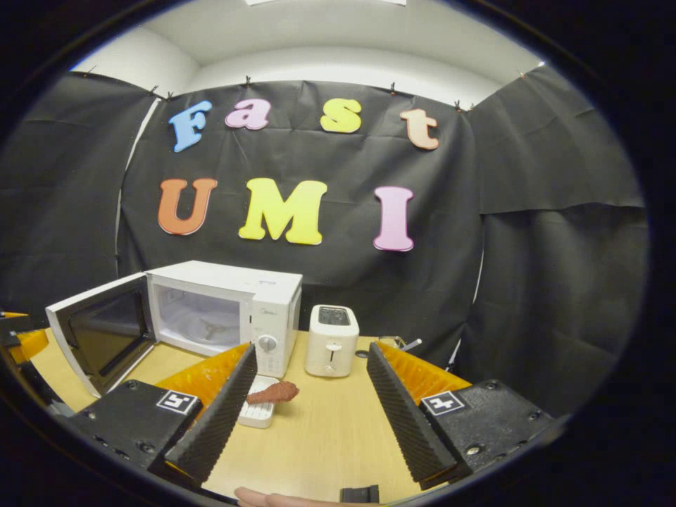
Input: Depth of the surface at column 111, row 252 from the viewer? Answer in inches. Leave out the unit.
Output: 26.8
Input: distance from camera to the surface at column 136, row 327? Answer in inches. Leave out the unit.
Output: 15.0
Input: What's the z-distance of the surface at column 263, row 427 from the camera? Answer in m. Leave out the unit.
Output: 0.290
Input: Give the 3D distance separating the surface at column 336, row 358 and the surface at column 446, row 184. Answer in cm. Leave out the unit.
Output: 93.1
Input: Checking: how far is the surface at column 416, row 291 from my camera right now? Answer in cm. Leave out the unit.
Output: 95.0
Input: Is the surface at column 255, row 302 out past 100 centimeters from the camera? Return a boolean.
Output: False
